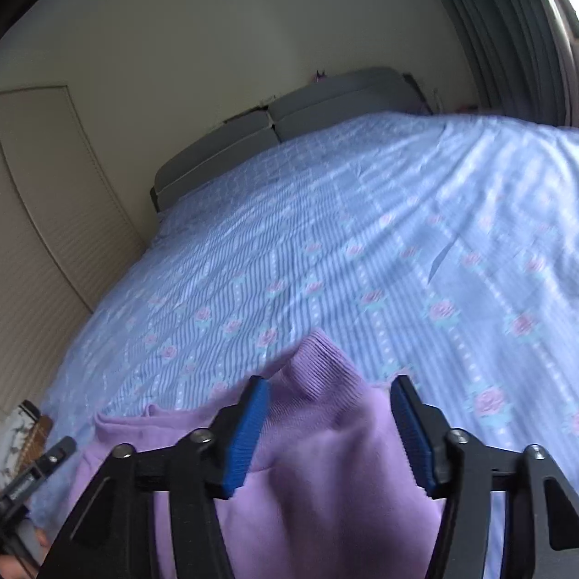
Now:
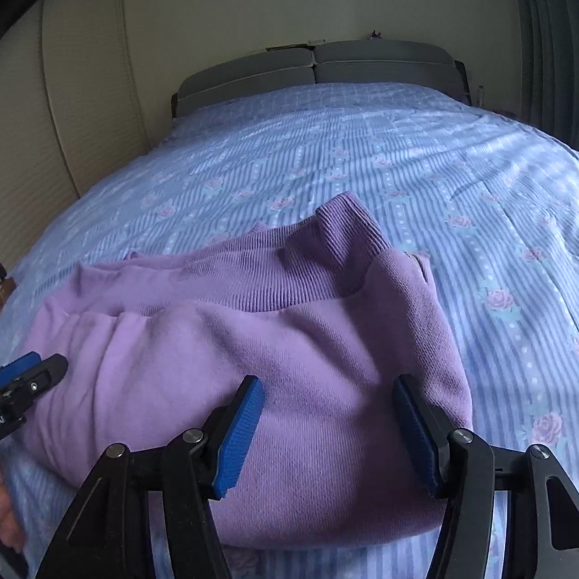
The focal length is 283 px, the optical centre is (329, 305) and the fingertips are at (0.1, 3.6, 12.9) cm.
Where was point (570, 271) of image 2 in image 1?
[567, 324]
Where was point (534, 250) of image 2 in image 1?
[525, 316]
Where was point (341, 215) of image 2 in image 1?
[315, 361]
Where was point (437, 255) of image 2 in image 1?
[420, 371]
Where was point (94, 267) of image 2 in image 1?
[121, 422]
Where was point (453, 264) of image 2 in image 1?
[437, 375]
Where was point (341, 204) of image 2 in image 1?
[314, 348]
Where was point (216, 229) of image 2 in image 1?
[215, 377]
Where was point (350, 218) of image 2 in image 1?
[325, 362]
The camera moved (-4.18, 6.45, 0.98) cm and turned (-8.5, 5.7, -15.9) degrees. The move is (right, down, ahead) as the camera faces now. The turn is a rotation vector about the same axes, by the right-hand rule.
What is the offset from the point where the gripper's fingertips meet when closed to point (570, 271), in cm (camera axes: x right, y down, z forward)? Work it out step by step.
Same point in image 1: (567, 324)
Lens distortion: too large to triangulate
Depth ≈ 16.6 cm
Right of the camera ≈ 19.7 cm
Down from the camera ≈ -2.8 cm
Offset = (right, down, depth) - fingertips = (19.7, -2.8, 16.6) - (0.1, 3.6, 12.9) = (19.6, -6.4, 3.7) cm
Between the fingers? no
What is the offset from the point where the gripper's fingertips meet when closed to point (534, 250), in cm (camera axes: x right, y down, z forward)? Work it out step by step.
Same point in image 1: (525, 316)
Lens distortion: too large to triangulate
Depth ≈ 18.2 cm
Right of the camera ≈ 16.7 cm
Down from the camera ≈ -4.4 cm
Offset = (right, down, depth) - fingertips = (16.7, -4.4, 18.2) - (0.1, 3.6, 12.9) = (16.6, -8.0, 5.3) cm
Between the fingers? no
